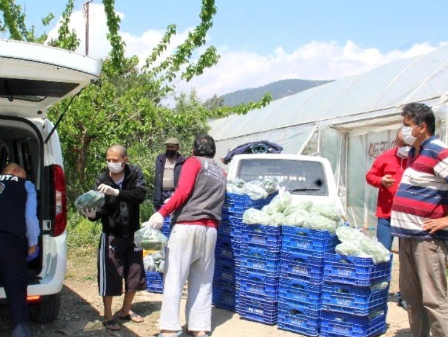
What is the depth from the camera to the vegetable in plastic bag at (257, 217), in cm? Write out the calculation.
Opposite edges: (242, 215), (269, 216)
Physical size across the line of sight ≈ 27.8 cm
Apparent size = √((269 − 242)² + (216 − 215)²) = 27 px
Focal length ≈ 610 px
Depth = focal length × physical size ÷ apparent size = 610 × 27.8 ÷ 27 = 628.1 cm
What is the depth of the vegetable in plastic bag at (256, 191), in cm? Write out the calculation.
Opposite edges: (245, 193), (269, 193)
Physical size across the line of sight ≈ 26.2 cm
Apparent size = 269 − 245 = 24 px
Depth = focal length × physical size ÷ apparent size = 610 × 26.2 ÷ 24 = 665.9 cm
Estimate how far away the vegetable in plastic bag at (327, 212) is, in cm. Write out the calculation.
Opposite edges: (312, 205), (341, 216)
Physical size across the line of sight ≈ 30.8 cm
Apparent size = √((341 − 312)² + (216 − 205)²) = 31 px
Depth = focal length × physical size ÷ apparent size = 610 × 30.8 ÷ 31 = 606.1 cm
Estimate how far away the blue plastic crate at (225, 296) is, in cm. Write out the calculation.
Opposite edges: (232, 283), (232, 311)
Physical size across the line of sight ≈ 30.6 cm
Apparent size = 311 − 283 = 28 px
Depth = focal length × physical size ÷ apparent size = 610 × 30.6 ÷ 28 = 666.6 cm
